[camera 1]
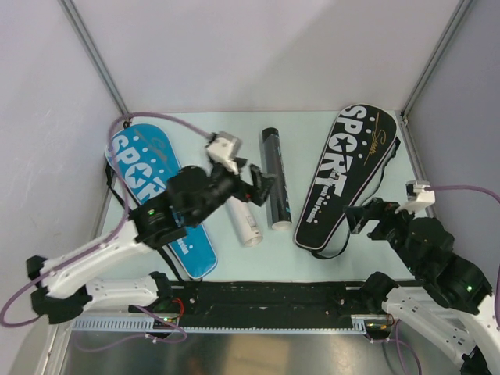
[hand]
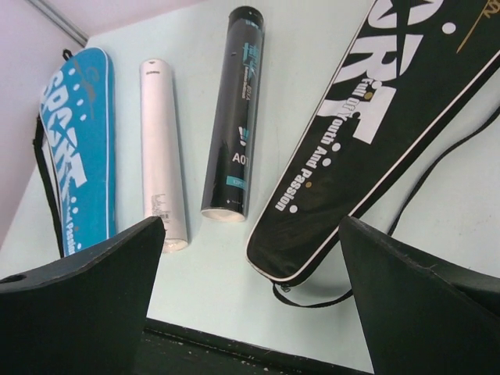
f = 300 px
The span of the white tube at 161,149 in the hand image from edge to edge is 6.5 cm.
